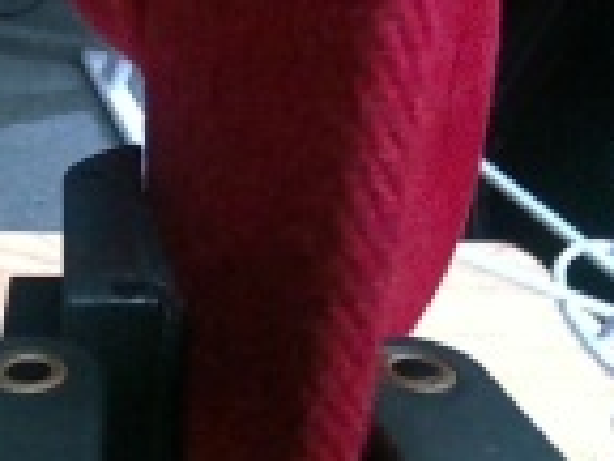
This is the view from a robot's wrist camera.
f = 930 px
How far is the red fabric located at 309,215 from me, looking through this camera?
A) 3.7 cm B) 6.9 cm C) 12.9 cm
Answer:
B)
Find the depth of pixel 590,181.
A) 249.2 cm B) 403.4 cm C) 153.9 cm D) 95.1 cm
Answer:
C)
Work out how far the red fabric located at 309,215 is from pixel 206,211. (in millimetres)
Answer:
12 mm
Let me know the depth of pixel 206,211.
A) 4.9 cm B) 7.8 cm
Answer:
B)
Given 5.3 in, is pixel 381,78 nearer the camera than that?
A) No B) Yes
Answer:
B)
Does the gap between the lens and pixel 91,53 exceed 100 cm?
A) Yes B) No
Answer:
A)
